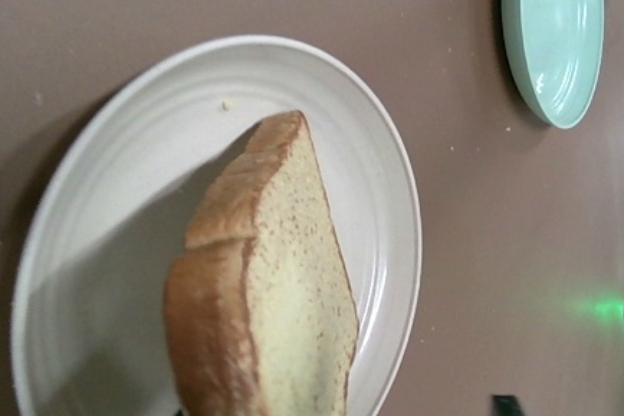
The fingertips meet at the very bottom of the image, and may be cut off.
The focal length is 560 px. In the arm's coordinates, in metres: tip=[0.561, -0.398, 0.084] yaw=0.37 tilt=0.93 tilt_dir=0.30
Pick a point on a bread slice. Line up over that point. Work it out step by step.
Bread slice: pixel (259, 298)
Going straight down, the gripper lands at: (325, 402)
Error right in the picture ≈ -0.028 m
Error up in the picture ≈ 0.042 m
Picture right, in the arm's axes = (cos(yaw), sin(yaw)) = (cos(0.37), sin(0.37)) = (0.932, 0.362)
Picture up, in the arm's axes = (-sin(yaw), cos(yaw)) = (-0.362, 0.932)
Move = error right · picture right + error up · picture up = -0.028 · (0.932, 0.362) + 0.042 · (-0.362, 0.932) = (-0.041, 0.029) m
New position = tip + move = (0.561, -0.398) + (-0.041, 0.029) = (0.520, -0.369) m
Distance to move = √((-0.041)² + 0.029²) = 0.050 m
Already lined up (within 0.02 m)? 0.050 ≥ 0.02, so no
